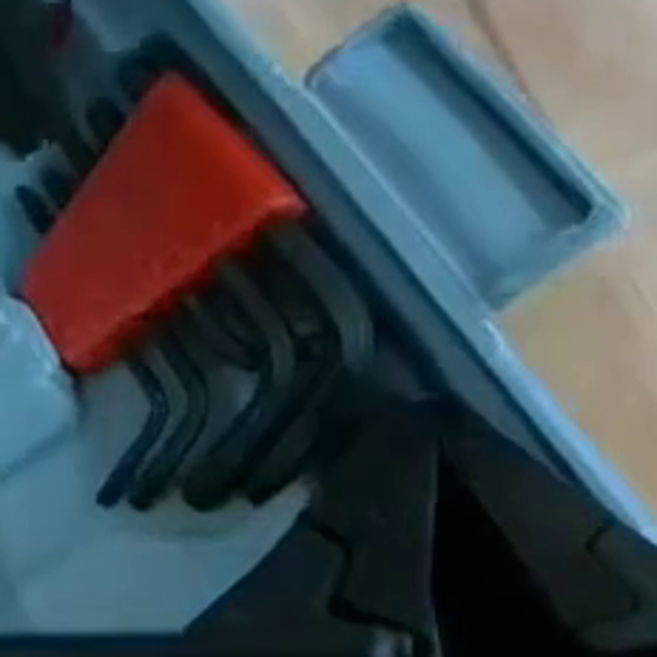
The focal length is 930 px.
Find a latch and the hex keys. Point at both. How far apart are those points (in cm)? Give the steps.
Latch: at (465, 137), depth ≈ 11.0 cm
Hex keys: at (257, 371), depth ≈ 11.5 cm
Offset across the image ≈ 3.8 cm
Depth offset = 11.5 - 11.0 = 0.5 cm
Total distance = √(offset across the image² + depth offset²) = √(3.8² + 0.5²) = 3.8 cm
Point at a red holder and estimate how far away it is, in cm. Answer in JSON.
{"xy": [155, 217], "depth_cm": 11.7}
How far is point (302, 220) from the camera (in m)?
0.12
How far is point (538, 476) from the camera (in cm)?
8.4
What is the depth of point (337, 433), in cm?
11.1
